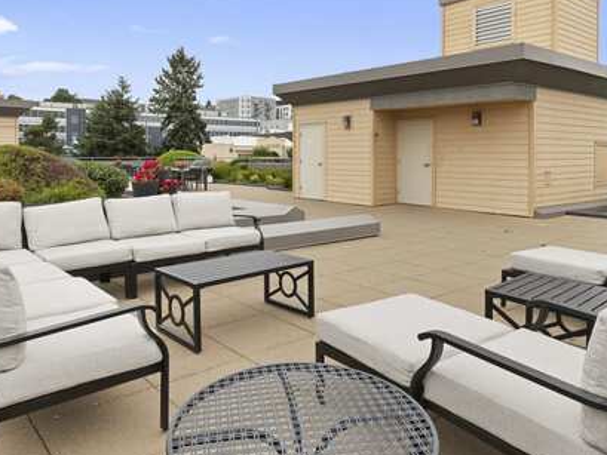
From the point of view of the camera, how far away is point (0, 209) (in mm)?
4922

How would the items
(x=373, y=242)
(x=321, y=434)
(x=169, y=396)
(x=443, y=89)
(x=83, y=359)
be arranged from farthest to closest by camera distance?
1. (x=443, y=89)
2. (x=373, y=242)
3. (x=169, y=396)
4. (x=83, y=359)
5. (x=321, y=434)

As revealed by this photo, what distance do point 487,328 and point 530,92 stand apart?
830cm

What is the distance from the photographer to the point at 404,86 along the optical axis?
11.0m

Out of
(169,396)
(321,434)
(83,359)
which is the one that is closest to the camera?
(321,434)

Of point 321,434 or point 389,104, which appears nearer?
point 321,434

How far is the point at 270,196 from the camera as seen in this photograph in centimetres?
1462

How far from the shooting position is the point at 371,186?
12.2 m

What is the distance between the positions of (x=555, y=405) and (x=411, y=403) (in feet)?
1.64

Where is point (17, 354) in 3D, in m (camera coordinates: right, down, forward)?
(-1.17, 0.52, 2.33)

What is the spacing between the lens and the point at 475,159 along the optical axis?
35.5 ft

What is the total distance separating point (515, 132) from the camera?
10.1 metres

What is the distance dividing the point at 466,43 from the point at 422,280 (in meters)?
9.43

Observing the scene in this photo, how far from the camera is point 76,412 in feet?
9.24

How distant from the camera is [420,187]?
12.1 metres

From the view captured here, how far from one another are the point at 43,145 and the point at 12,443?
4496cm

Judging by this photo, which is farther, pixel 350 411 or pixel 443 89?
pixel 443 89

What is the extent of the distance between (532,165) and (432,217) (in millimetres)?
2093

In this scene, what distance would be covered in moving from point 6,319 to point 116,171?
10.0 metres

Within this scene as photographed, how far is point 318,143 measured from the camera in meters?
13.7

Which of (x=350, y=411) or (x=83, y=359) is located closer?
(x=350, y=411)

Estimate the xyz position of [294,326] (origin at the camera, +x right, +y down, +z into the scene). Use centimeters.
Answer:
(-6, 73, 404)

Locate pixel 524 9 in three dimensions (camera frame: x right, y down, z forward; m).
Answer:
(4.95, -4.88, 11.52)
